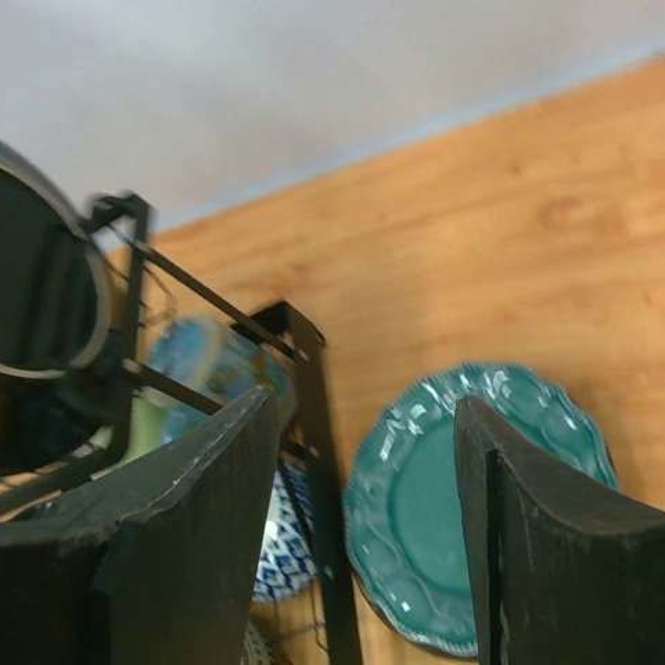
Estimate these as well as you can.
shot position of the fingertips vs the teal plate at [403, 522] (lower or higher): higher
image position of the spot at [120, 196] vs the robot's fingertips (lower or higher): higher
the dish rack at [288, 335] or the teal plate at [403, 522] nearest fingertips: teal plate
